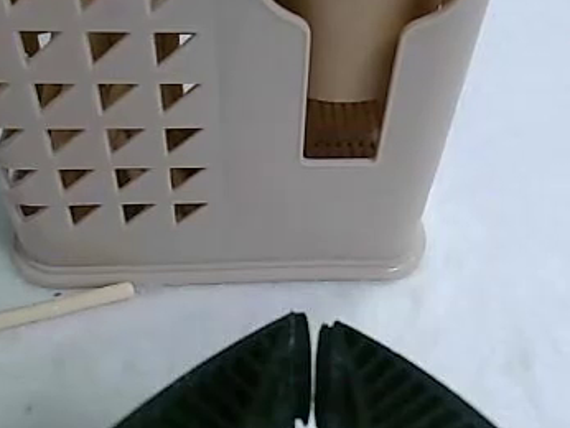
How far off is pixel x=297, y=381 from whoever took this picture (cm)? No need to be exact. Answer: 13 cm.
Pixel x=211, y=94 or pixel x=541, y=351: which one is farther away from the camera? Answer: Pixel x=541, y=351.
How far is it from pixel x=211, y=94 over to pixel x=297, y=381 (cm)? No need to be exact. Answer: 9 cm.
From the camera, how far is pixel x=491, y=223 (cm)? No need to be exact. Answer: 28 cm.
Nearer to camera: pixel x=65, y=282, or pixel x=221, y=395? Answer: Pixel x=221, y=395.
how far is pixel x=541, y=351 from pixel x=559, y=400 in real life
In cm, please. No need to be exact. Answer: 2 cm.
